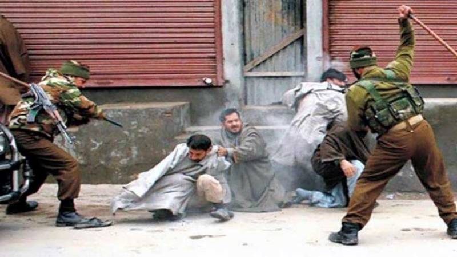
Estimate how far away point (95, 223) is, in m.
7.012
